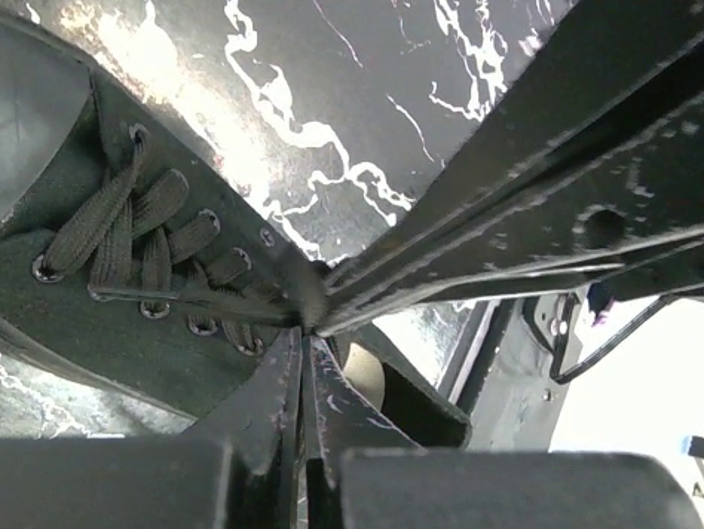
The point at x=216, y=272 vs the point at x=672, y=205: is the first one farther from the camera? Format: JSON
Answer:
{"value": true}
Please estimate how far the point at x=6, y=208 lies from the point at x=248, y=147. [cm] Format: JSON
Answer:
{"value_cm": 12.0}
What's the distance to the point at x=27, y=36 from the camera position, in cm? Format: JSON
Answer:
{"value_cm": 14.9}
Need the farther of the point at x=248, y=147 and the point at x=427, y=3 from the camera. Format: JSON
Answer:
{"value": "point at x=427, y=3"}
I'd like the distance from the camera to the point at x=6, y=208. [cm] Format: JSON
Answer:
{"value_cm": 14.7}
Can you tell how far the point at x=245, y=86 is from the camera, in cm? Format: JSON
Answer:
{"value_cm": 24.9}
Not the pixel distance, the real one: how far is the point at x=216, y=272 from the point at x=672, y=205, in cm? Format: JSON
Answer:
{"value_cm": 12.4}
